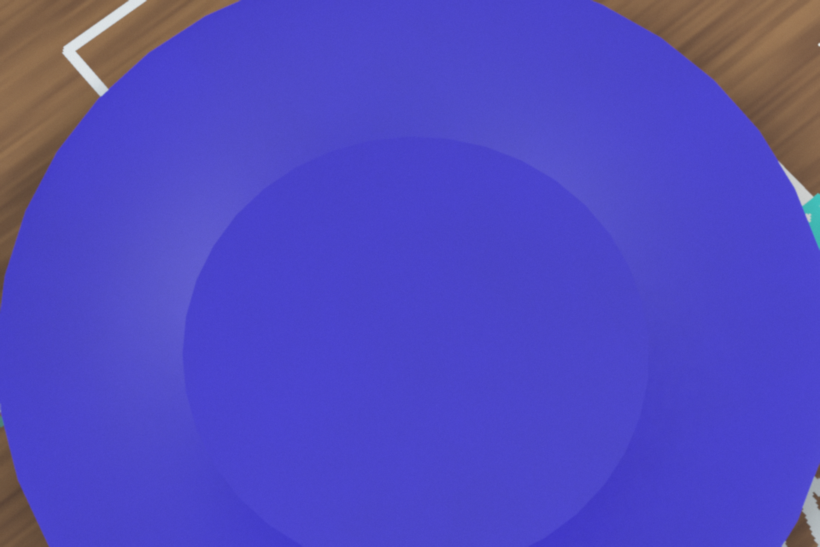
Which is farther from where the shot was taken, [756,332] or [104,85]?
[104,85]

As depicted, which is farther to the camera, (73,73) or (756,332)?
(73,73)

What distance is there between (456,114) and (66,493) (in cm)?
12.5

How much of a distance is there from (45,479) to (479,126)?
0.419 ft

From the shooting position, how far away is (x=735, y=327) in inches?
21.13

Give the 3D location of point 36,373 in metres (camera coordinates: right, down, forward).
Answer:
(-0.081, 0.022, 0.529)

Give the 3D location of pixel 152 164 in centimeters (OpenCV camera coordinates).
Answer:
(-5.8, -2.4, 55.1)

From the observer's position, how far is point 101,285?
0.54 meters

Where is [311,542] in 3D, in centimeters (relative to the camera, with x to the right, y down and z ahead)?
(-2.1, 5.7, 52.5)

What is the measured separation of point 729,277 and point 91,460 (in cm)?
14.5

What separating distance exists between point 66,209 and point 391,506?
0.10 m

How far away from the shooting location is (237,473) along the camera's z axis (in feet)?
1.74

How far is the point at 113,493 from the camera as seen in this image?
52.1 cm

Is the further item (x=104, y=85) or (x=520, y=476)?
(x=104, y=85)

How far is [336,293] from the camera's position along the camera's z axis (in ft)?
1.79

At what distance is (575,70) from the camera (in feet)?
1.84

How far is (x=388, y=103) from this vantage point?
56.1 cm

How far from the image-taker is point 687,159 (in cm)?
55.1

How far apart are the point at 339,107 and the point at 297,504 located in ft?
0.31

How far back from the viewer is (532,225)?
1.816 ft

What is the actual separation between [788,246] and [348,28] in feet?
0.37
